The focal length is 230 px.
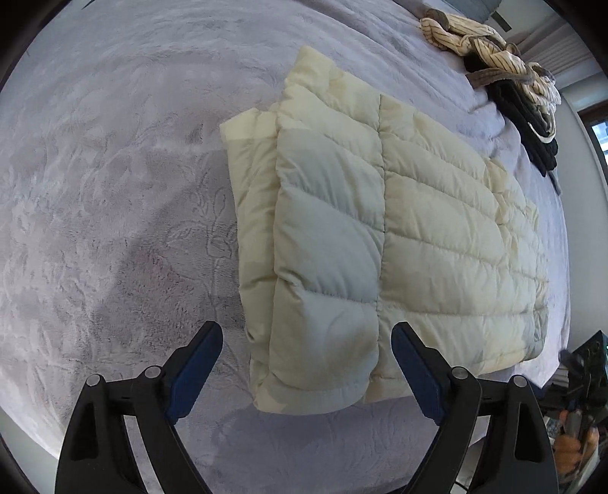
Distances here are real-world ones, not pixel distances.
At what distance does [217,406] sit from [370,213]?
165 millimetres

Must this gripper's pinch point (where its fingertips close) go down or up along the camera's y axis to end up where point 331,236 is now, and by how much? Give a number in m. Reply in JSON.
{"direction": "up", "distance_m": 0.047}

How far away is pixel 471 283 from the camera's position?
154 millimetres

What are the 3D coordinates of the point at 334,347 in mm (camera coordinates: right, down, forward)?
(14, 43, 112)

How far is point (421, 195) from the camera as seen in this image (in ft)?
0.504

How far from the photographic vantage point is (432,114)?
0.844 feet

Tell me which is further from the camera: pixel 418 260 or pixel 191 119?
pixel 191 119

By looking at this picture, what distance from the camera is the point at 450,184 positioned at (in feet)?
0.547

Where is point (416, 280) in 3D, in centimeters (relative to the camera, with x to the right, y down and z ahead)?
(7.2, 1.3, 14.0)

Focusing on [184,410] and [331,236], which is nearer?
[184,410]

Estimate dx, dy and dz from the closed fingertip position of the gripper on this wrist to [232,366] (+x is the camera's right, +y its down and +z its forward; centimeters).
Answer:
(-5.0, 3.8, 1.4)

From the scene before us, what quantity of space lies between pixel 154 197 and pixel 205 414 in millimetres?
164

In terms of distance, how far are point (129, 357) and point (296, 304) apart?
133 mm

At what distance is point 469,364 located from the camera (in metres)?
0.149

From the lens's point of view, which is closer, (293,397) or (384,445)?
(293,397)

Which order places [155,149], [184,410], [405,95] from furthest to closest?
[405,95]
[155,149]
[184,410]

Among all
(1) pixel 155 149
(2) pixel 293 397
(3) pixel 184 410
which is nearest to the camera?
(3) pixel 184 410

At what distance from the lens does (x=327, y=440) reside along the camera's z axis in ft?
0.487

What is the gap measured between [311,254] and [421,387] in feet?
0.248

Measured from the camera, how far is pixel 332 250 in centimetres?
11.7

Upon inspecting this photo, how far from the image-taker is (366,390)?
5.03 inches

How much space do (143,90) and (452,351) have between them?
0.369 meters

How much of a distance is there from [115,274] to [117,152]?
0.111m

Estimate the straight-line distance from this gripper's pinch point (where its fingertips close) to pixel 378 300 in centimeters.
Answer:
4.6

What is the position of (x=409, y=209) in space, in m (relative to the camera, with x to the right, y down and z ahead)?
(0.071, -0.034, 0.147)

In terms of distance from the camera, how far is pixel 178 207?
154 millimetres

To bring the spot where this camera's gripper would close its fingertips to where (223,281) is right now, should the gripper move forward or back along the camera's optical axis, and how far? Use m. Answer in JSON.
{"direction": "forward", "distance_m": 0.024}
